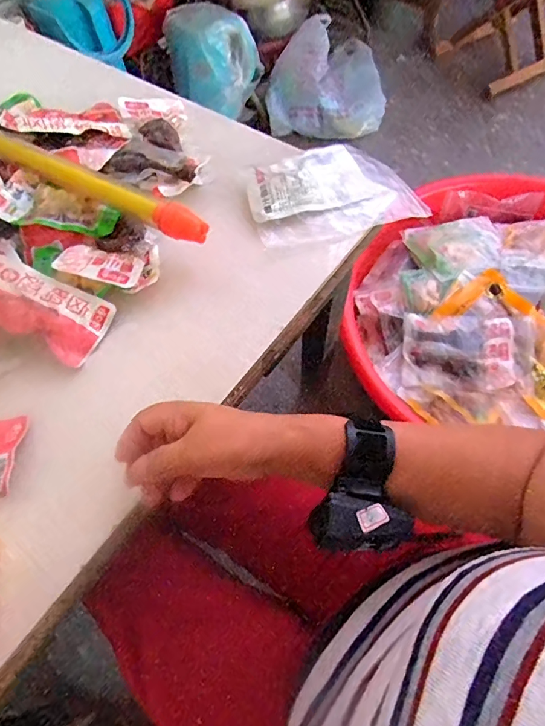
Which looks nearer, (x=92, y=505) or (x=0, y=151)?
(x=92, y=505)

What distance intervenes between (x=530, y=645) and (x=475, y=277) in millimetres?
687

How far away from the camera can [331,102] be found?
3.667 feet

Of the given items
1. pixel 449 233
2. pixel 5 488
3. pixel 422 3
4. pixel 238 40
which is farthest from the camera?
pixel 422 3

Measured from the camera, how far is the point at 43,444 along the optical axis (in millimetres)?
383

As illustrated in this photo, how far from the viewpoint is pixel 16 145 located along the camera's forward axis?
484 millimetres

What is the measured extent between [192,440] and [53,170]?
34.8 cm

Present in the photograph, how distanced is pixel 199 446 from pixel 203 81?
106.1 cm

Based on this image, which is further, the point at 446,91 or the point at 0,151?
the point at 446,91

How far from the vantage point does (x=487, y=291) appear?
30.01 inches

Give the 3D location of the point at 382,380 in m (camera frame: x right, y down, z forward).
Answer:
(0.179, 0.029, 0.732)

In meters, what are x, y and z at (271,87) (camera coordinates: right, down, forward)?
(-0.002, -0.718, 1.175)

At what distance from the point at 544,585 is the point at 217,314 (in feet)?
1.12

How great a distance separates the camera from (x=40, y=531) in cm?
34.7

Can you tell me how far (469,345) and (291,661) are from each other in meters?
0.51

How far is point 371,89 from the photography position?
47.05 inches

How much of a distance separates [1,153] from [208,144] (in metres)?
0.23

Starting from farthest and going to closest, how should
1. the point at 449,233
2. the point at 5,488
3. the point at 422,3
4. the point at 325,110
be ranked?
the point at 422,3 → the point at 325,110 → the point at 449,233 → the point at 5,488

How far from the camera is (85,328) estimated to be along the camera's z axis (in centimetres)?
43.1

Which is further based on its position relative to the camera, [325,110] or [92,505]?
[325,110]

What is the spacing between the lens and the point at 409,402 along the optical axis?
71.6 cm

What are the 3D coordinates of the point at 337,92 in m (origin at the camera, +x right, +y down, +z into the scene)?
(0.168, -0.699, 1.167)

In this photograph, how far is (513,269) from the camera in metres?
0.78
